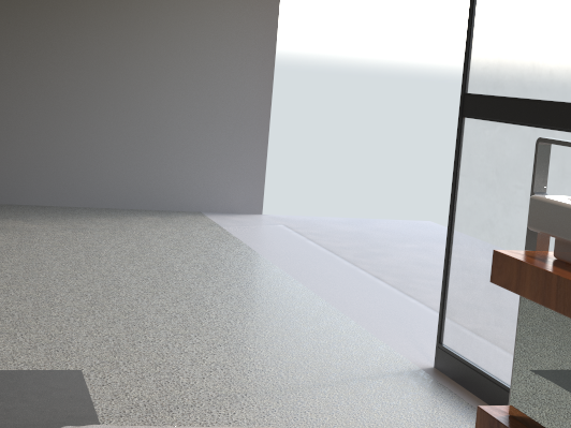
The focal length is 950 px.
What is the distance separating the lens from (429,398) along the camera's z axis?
11.4 feet

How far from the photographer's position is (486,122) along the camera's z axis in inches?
237

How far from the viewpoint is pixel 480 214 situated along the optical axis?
6.08 m

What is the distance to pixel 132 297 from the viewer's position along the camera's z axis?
4.46m

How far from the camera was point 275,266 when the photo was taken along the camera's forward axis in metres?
5.49

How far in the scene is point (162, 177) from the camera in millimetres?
7095

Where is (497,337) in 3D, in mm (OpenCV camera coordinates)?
(1810, 1050, 8496)

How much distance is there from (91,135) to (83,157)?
170 mm

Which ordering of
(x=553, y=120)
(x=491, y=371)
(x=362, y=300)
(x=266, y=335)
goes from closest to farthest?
1. (x=553, y=120)
2. (x=266, y=335)
3. (x=362, y=300)
4. (x=491, y=371)

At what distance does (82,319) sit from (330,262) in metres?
2.08

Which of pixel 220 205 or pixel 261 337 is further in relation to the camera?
pixel 220 205

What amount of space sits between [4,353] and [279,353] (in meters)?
1.07

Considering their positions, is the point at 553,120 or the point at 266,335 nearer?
the point at 553,120

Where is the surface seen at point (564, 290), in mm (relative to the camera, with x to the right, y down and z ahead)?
(608, 164, 2173)

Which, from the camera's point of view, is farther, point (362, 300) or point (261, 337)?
point (362, 300)

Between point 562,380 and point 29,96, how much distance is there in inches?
205

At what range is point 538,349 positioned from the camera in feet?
7.69

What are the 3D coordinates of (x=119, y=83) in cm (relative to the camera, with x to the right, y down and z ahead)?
(-122, -96, 687)

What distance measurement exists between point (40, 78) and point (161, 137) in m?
1.00

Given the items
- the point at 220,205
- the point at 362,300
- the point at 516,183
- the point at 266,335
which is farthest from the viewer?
the point at 220,205

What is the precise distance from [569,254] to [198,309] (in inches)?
91.6

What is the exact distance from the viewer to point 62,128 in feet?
22.3

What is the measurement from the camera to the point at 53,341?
367 cm
